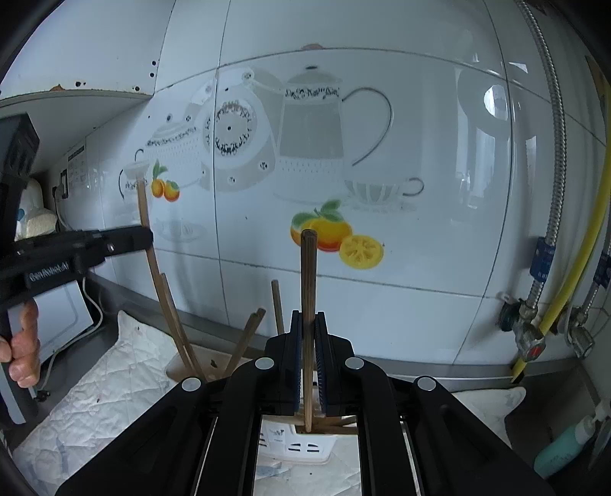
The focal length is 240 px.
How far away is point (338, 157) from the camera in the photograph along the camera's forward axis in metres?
0.209

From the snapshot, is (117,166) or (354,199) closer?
(354,199)

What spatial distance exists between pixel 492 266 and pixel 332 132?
222 millimetres

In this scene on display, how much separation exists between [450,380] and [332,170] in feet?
0.980

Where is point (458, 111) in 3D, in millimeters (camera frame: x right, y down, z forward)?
(147, -142, 156)

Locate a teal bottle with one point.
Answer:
(565, 450)

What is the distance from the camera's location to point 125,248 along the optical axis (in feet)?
0.434

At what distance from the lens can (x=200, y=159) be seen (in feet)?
0.812

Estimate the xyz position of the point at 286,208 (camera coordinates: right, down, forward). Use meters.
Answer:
(-0.019, -0.054, 0.243)

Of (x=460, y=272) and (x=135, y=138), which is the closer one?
(x=460, y=272)

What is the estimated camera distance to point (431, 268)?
8.69 inches

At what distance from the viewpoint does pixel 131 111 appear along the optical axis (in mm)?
247

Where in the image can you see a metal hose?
(560, 153)

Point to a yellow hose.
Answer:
[573, 267]

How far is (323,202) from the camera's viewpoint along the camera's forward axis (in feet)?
0.753

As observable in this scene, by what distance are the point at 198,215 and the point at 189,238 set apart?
3.9 centimetres

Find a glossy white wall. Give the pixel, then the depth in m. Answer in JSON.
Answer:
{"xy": [420, 153], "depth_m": 0.185}

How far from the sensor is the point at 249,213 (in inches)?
10.10

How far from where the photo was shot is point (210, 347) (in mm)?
332

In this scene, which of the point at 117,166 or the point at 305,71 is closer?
the point at 305,71

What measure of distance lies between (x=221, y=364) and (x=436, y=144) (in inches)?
12.48
